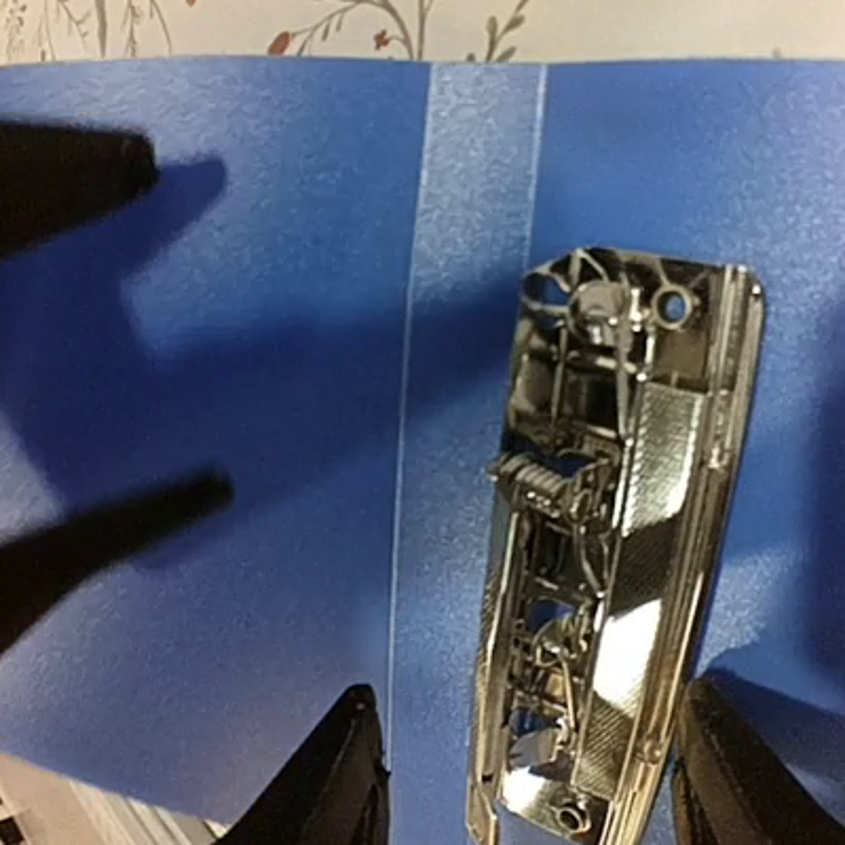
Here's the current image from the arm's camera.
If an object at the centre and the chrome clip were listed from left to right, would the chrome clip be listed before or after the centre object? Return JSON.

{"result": "after"}

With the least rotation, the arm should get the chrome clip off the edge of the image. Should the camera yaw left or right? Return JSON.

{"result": "left"}

